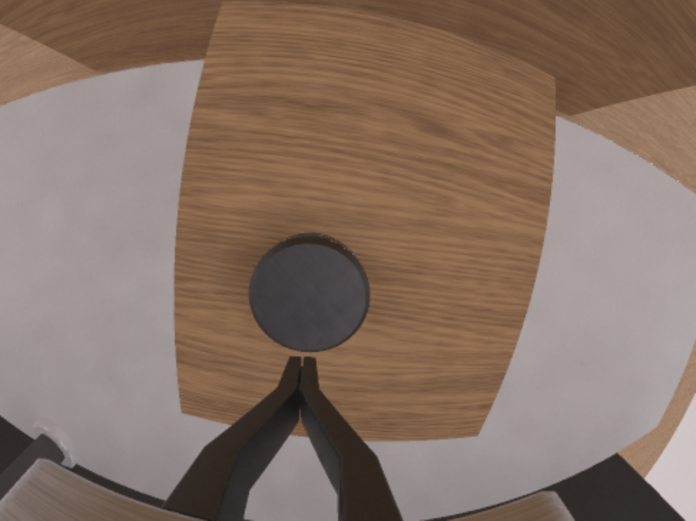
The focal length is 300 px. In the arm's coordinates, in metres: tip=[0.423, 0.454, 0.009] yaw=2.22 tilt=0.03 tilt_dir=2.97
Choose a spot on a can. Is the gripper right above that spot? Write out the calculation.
Can: at (310, 292)
Spot straight below the gripper: (309, 304)
Offset right in the image ≈ 0.000 m
Offset up in the image ≈ 0.009 m
Image right, in the arm's axes = (cos(yaw), sin(yaw)) = (cos(2.22), sin(2.22)) = (-0.605, 0.797)
Image up, in the arm's axes = (-sin(yaw), cos(yaw)) = (-0.797, -0.605)
Move = offset right × image right + offset up × image up = 0.000 × (-0.605, 0.797) + 0.009 × (-0.797, -0.605) = (-0.007, -0.005) m
Goal = tip + move = (0.423, 0.454) + (-0.007, -0.005) = (0.416, 0.449) m
Length of the move = √((-0.007)² + (-0.005)²) = 0.009 m
Lined up (within 0.02 m)? 0.009 < 0.02, so yes
